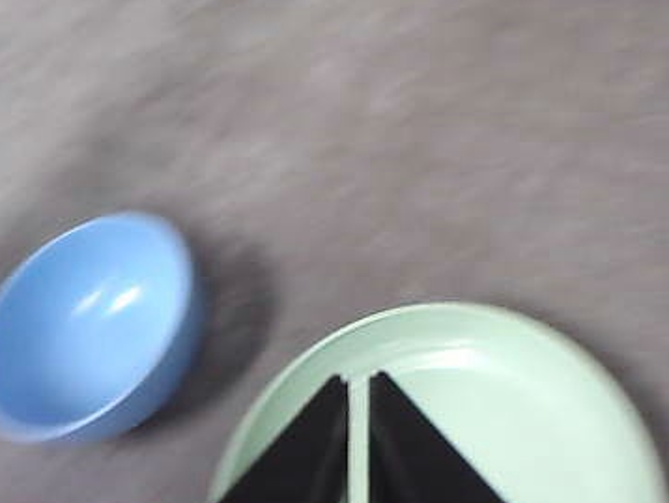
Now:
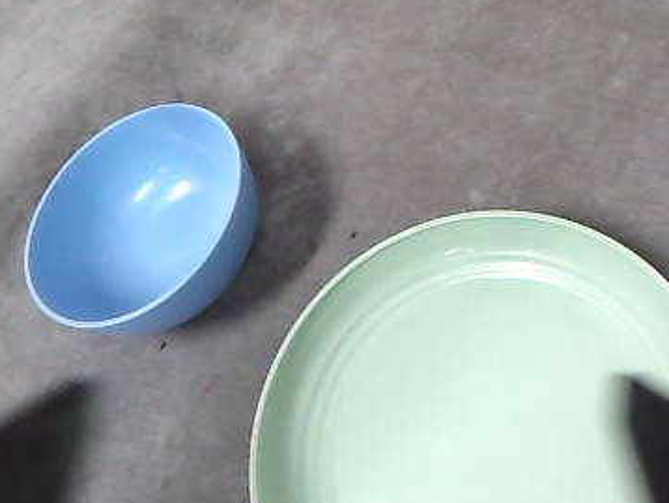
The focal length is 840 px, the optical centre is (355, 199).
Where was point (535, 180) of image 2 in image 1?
[462, 273]
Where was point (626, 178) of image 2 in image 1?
[543, 267]
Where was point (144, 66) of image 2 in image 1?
[84, 182]
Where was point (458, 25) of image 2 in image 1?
[383, 135]
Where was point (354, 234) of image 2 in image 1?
[297, 333]
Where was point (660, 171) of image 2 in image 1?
[572, 259]
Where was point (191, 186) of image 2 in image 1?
[136, 294]
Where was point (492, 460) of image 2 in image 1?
out of view
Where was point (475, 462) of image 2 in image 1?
out of view
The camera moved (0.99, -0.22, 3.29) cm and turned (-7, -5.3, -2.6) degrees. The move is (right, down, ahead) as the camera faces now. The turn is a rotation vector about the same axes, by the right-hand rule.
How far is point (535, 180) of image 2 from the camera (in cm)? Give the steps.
In image 1: (462, 273)
Lens distortion: small
Corrected for the turn = (462, 273) rotated by (7, 5.3, 2.6) degrees = (540, 177)
Parallax in x = 540 - 535 = 5 px, too small to triangulate
Depth ≈ 41.3 cm
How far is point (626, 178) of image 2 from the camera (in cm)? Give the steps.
In image 1: (543, 267)
Lens distortion: small
Corrected for the turn = (543, 267) rotated by (7, 5.3, 2.6) degrees = (625, 175)
Parallax in y = 175 - 178 = -3 px, too small to triangulate
Depth ≈ 39.4 cm
